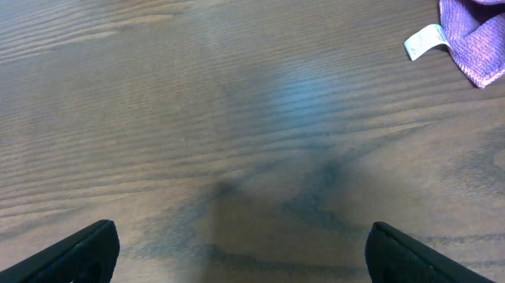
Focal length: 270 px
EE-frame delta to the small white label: 5.9 inches right, 2.0 inches up, 6.1 inches forward
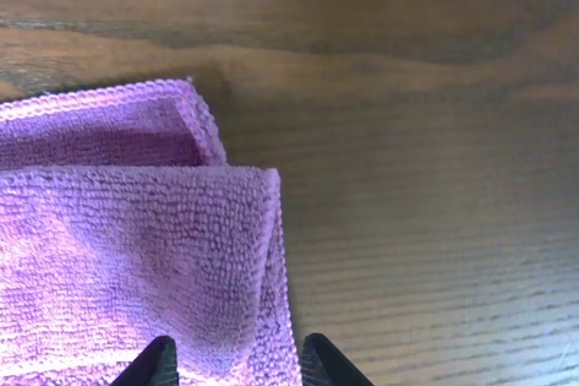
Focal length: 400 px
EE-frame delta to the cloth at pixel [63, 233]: 1.8 inches left, 0.9 inches up, 0.9 inches forward
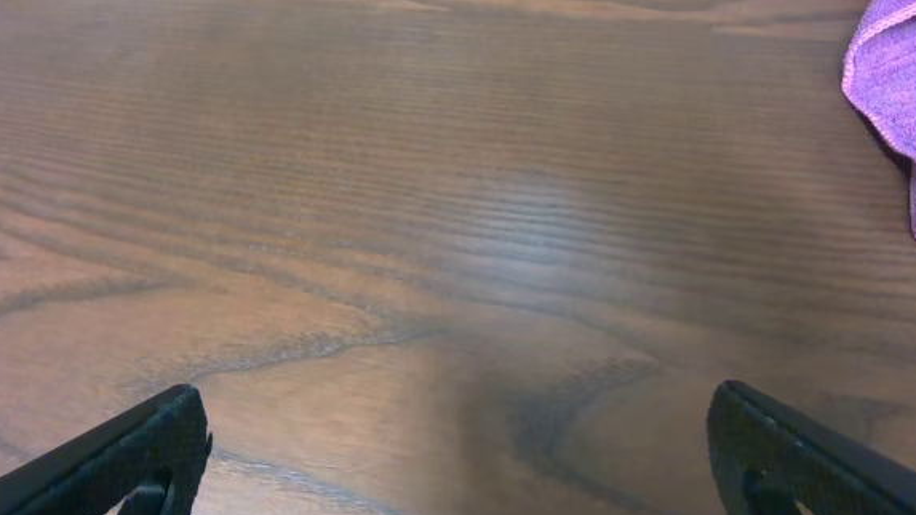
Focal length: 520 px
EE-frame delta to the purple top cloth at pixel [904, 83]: 7.8 inches right, 1.5 inches up, 6.3 inches forward
